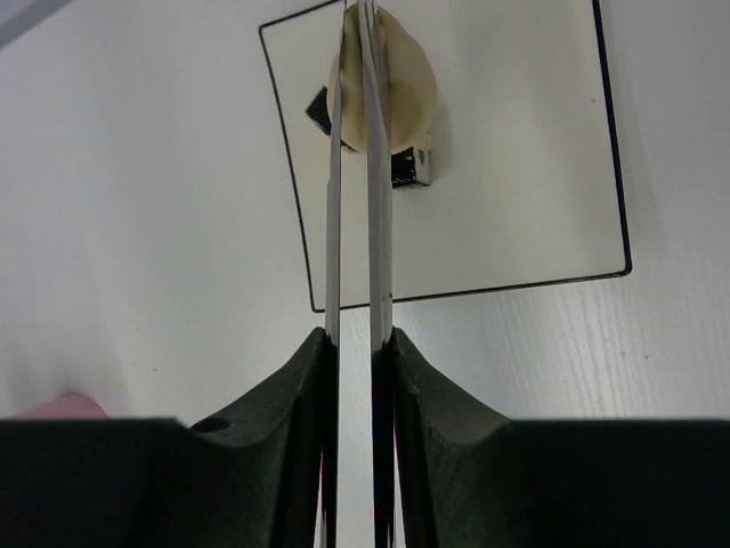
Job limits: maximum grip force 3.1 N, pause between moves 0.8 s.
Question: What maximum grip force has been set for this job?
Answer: 3.1 N

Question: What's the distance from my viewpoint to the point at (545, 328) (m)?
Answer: 0.300

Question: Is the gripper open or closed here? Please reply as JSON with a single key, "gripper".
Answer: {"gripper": "closed"}

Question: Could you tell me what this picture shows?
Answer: A gripper with two long, thin fingers reaches over a pale rounded object and a small black-and-white item on a white, dark-edged board, with a bit of something pink at the left.

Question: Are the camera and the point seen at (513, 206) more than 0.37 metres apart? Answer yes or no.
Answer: No.

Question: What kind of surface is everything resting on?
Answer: It is a plain white surface, with a dark-edged white board lying on it.

